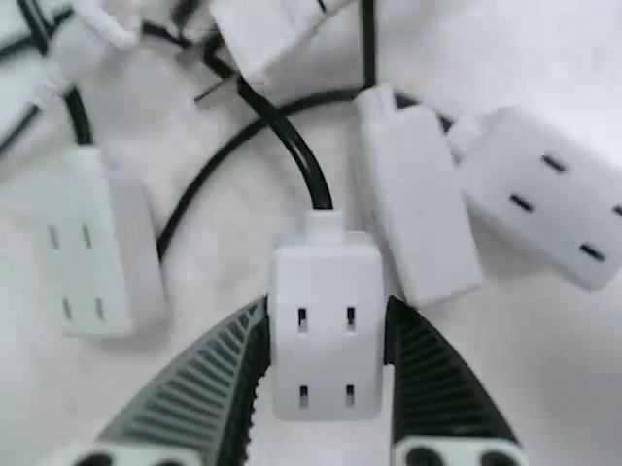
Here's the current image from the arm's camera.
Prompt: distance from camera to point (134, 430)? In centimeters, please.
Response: 8.2

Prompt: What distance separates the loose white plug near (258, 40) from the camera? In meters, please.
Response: 0.108

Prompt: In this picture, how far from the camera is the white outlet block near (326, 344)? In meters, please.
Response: 0.109

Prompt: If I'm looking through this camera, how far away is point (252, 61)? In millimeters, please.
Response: 109

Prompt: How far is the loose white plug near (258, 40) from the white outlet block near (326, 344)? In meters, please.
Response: 0.076

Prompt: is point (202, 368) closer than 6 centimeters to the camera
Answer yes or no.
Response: No

